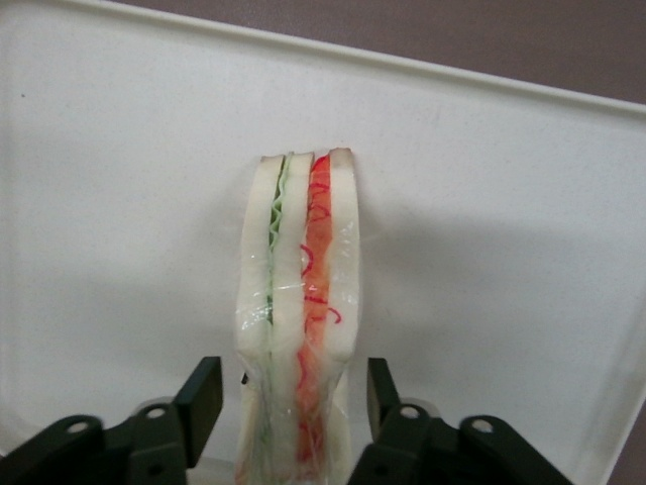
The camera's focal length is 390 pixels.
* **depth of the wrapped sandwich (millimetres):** 142
